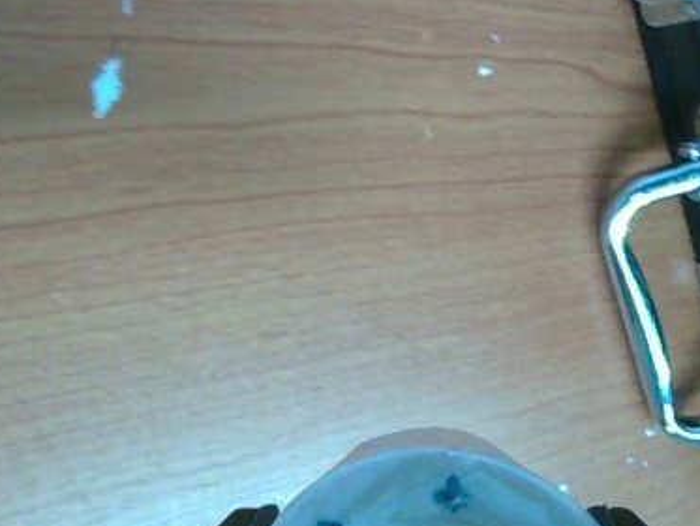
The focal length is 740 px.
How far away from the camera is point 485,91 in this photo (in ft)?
0.68

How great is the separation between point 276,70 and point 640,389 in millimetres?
166

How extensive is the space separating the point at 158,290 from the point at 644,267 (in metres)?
0.16

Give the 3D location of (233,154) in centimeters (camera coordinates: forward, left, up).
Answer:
(18.3, 2.8, 2.6)

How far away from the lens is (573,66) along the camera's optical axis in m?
0.22

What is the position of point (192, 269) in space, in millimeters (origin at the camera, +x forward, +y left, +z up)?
(183, 38, -2)

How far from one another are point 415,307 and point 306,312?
0.107ft

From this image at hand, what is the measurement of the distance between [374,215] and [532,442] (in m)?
0.10

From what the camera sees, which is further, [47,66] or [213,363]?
[213,363]

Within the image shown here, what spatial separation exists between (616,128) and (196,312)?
0.467ft

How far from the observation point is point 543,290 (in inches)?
8.92

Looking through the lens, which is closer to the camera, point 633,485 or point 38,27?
point 38,27

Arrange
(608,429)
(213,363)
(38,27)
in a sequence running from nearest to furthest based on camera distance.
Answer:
1. (38,27)
2. (213,363)
3. (608,429)

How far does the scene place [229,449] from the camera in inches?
7.57

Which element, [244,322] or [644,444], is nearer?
[244,322]

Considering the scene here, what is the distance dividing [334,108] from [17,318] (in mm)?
89

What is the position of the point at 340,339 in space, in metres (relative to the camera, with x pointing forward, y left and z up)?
(0.201, 0.002, -0.021)

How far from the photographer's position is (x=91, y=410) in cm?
17.8

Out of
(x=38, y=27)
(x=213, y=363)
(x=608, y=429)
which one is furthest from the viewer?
(x=608, y=429)

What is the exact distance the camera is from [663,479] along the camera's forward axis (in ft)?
0.86

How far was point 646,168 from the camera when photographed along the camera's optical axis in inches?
9.34

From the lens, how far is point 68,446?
0.18 metres

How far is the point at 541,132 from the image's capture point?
218 millimetres
